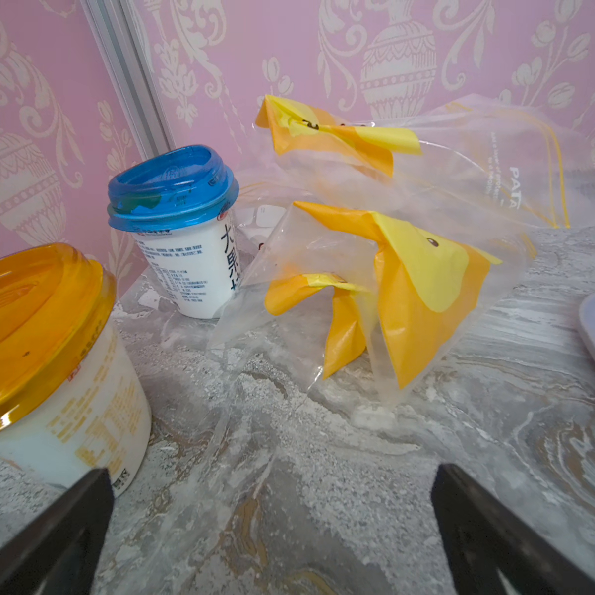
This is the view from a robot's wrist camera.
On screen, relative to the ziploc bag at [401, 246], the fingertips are lower.
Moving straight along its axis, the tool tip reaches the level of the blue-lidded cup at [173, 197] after 6 in.
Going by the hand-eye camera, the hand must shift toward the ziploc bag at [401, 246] up.
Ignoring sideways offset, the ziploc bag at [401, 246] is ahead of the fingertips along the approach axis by 4 in.
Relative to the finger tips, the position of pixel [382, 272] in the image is higher.
